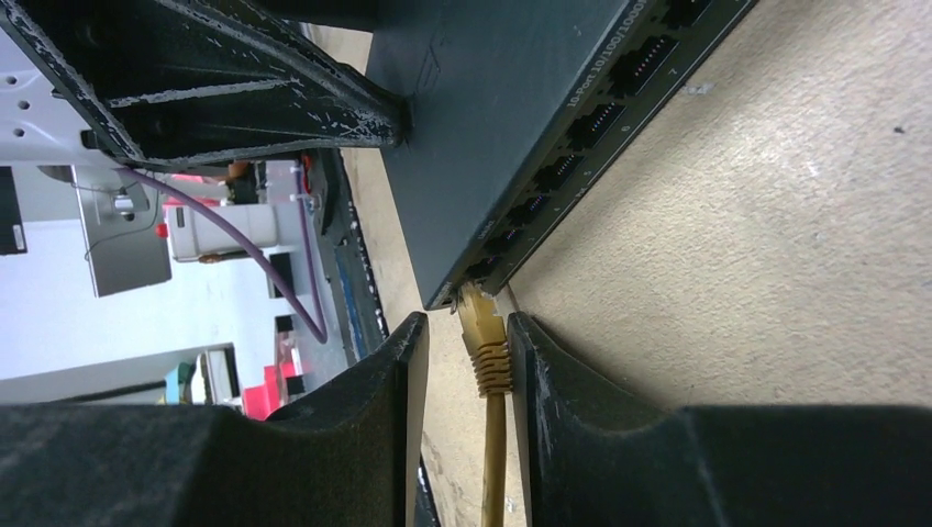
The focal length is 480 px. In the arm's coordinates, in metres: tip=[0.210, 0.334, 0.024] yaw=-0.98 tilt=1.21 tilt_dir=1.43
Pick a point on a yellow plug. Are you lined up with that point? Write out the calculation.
Yellow plug: at (484, 326)
Going straight down, the gripper lands at: (468, 354)
Gap right in the image ≈ 0.007 m
Gap up in the image ≈ 0.011 m
Image right, in the arm's axes = (cos(yaw), sin(yaw)) = (cos(-0.98), sin(-0.98)) = (0.557, -0.830)
Image up, in the arm's axes = (-sin(yaw), cos(yaw)) = (0.830, 0.557)
Move = gap right · image right + gap up · image up = 0.007 · (0.557, -0.830) + 0.011 · (0.830, 0.557) = (0.013, 0.000) m
Goal = tip + move = (0.210, 0.334) + (0.013, 0.000) = (0.223, 0.334) m
Length of the move = √(0.013² + 0.000²) = 0.013 m
Lined up (within 0.02 m)? 0.013 < 0.02, so yes
